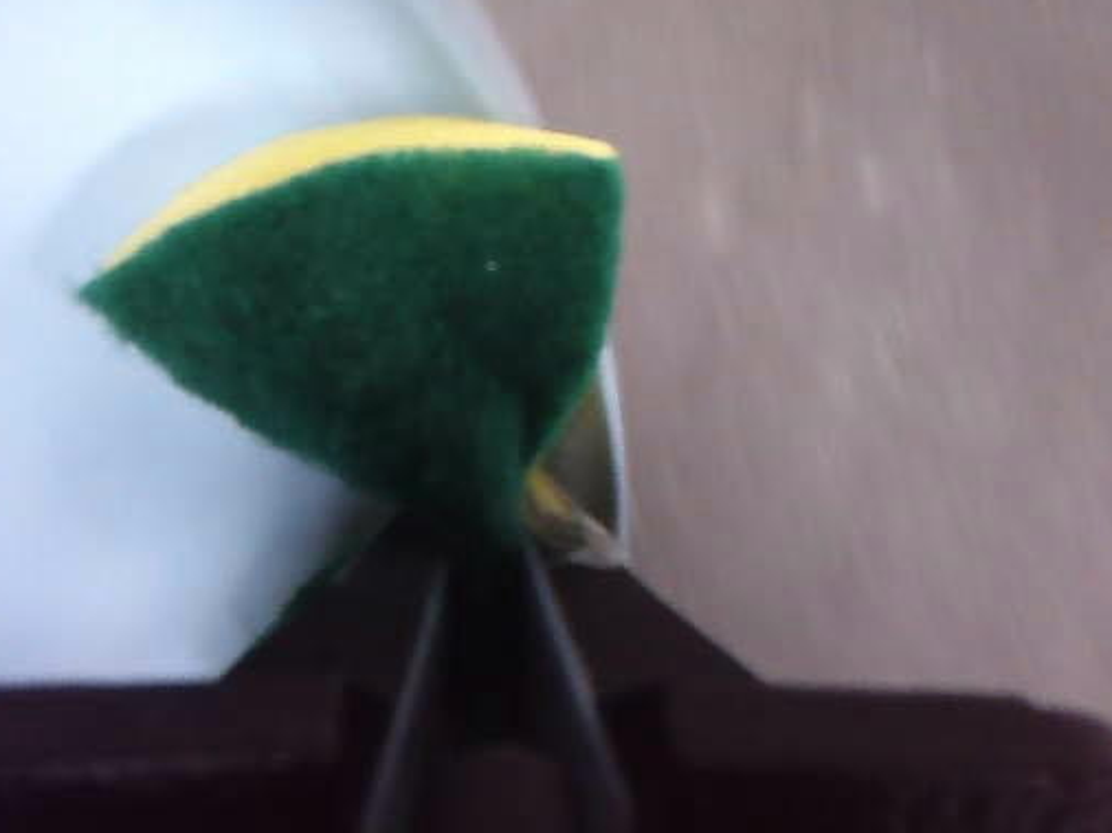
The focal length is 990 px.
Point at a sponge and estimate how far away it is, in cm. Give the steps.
Position in the image: (390, 308)
Edges: (310, 462), (384, 119)
Size in pixels = sqrt((384 - 310)**2 + (462 - 119)**2) = 351 px
Real size ~ 4.4 cm
Depth = focal length * real size / size in pixels = 990 * 4.4 / 351 = 12.4 cm
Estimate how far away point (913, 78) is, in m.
0.480
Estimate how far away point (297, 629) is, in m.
0.088
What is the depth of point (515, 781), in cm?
8.3
